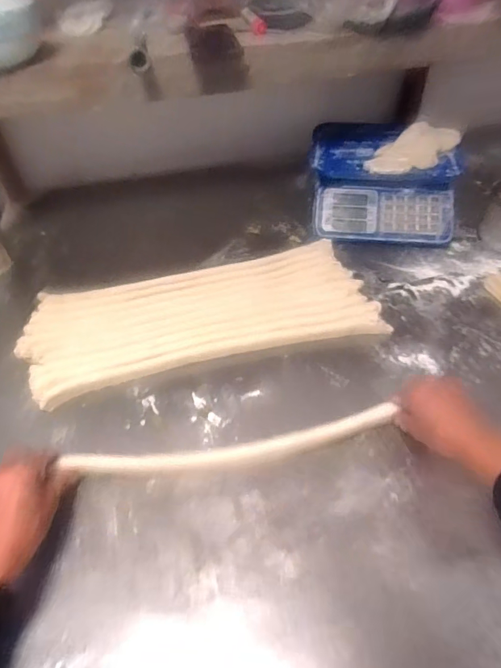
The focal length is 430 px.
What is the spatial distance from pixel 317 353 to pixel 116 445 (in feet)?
1.069

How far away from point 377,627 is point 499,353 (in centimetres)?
44.1

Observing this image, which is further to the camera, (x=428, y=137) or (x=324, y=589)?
(x=428, y=137)

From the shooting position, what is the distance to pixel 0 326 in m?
0.754

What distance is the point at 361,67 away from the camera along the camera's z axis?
0.798 meters

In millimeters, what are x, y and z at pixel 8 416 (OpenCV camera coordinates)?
(-339, 115, 604)

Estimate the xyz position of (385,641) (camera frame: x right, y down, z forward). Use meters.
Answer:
(0.134, 0.305, 0.428)

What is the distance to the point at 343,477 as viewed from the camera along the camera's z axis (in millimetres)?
539

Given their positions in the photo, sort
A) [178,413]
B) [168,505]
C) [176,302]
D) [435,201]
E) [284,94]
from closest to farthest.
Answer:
1. [168,505]
2. [178,413]
3. [176,302]
4. [435,201]
5. [284,94]

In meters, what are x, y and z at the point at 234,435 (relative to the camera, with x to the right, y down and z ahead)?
(-0.022, 0.139, 0.591)

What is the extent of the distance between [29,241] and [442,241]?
87.3cm

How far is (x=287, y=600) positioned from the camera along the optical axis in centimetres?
45.2

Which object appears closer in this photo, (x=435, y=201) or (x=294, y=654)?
(x=294, y=654)

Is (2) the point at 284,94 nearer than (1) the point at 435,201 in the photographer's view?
No

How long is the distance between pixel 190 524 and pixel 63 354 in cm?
33.5

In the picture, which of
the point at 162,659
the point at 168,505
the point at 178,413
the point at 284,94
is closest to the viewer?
the point at 162,659

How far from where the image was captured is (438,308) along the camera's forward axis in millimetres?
745

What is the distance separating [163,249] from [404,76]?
2.424 ft

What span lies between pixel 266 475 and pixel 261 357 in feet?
0.655

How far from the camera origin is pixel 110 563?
480mm

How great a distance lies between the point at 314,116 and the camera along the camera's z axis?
3.667 feet

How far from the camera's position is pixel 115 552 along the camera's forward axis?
19.24 inches

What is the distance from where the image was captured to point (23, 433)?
1.909ft
